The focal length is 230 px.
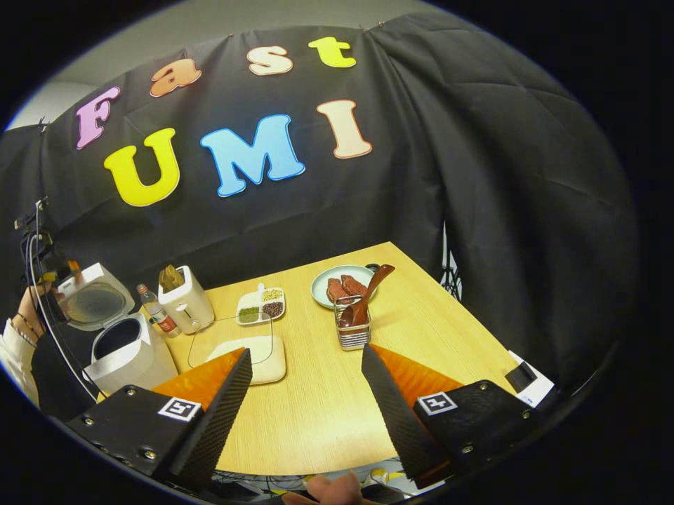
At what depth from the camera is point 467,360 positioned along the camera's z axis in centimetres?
36.8

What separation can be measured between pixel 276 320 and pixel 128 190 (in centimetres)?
76.6

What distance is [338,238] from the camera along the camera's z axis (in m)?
0.92

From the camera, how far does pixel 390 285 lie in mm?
650

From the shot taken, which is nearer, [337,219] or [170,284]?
[170,284]

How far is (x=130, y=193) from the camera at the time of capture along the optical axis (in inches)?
21.21

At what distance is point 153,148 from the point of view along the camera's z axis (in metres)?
0.52

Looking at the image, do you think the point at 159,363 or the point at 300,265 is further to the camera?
the point at 300,265

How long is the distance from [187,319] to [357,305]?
1.574ft

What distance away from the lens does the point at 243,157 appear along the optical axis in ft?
2.27

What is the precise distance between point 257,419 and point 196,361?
263 mm

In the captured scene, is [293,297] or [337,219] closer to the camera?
[293,297]

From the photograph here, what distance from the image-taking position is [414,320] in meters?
0.51

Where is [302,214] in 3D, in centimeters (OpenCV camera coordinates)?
(-12.8, -16.3, 84.5)

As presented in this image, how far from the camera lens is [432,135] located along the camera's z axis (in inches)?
27.78

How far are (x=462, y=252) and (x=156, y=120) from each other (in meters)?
1.31

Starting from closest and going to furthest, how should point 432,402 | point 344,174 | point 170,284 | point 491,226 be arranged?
1. point 432,402
2. point 170,284
3. point 491,226
4. point 344,174

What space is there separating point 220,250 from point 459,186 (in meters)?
0.95

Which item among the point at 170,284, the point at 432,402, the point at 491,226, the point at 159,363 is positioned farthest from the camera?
the point at 491,226

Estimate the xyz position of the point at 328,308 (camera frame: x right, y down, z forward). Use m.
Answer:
(-0.019, 0.171, 0.594)

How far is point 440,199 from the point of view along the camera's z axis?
2.704 ft

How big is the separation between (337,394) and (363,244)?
2.267 ft

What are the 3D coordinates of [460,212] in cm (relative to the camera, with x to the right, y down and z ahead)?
(46.9, -16.7, 74.3)
